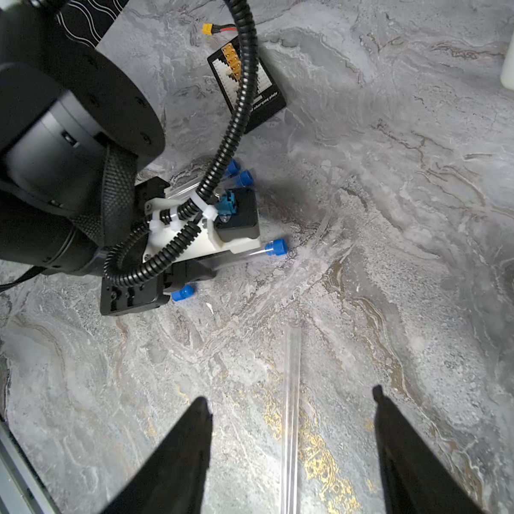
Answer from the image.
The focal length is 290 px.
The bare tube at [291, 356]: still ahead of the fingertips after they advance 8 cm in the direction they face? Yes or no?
yes
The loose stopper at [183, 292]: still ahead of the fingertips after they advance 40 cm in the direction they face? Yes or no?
no
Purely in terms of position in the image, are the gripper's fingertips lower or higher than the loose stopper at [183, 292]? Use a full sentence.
In the image, the gripper's fingertips appear lower than the loose stopper at [183, 292].
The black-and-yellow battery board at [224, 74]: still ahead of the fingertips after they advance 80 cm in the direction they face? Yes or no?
no
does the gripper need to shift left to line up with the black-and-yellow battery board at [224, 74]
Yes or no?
yes
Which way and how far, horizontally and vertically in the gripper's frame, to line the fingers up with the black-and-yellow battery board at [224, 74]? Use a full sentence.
To center the black-and-yellow battery board at [224, 74] on the tool axis, the gripper moves 10.2 cm to the left and 11.5 cm up.
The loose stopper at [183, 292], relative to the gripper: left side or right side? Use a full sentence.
With the gripper as reference, the loose stopper at [183, 292] sits to the left.
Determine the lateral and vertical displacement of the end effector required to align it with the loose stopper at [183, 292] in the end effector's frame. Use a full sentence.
Aligning the claw with the loose stopper at [183, 292] in the end effector's frame takes 12.1 cm to the left and 8.4 cm down.
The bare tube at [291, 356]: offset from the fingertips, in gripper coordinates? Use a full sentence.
The fingertips will meet the bare tube at [291, 356] after a gripper-frame move of 0.6 cm to the left, 11.5 cm down and 13.8 cm forward.
